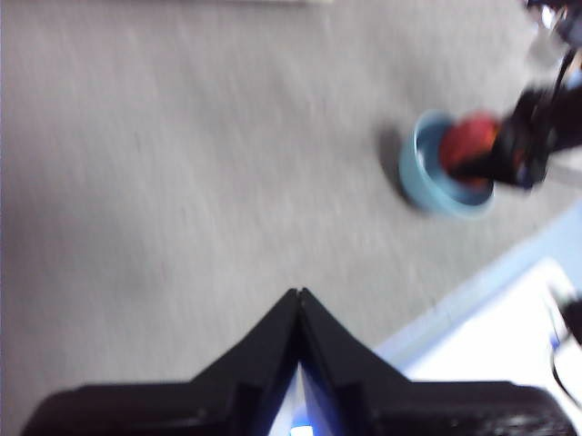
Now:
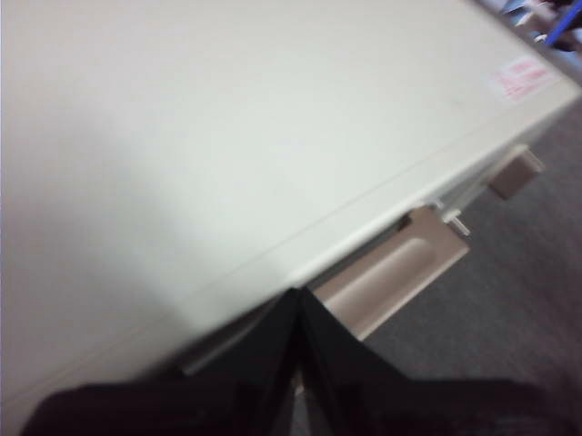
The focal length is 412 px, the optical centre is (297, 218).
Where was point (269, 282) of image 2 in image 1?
out of view
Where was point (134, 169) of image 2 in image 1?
out of view
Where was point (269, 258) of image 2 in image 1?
out of view
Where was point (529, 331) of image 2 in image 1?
[390, 94]
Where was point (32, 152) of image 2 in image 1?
out of view
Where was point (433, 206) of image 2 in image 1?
out of view
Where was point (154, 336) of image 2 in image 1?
out of view
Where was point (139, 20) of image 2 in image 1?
out of view
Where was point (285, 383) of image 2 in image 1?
on the gripper
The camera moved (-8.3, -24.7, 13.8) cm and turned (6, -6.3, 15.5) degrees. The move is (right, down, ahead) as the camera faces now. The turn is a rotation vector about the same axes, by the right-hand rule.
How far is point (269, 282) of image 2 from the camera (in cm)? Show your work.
In image 1: out of view, so can't triangulate
Depth by eye ≈ 13.0 cm
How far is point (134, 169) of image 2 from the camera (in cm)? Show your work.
In image 1: out of view, so can't triangulate
Depth by eye ≈ 14.4 cm
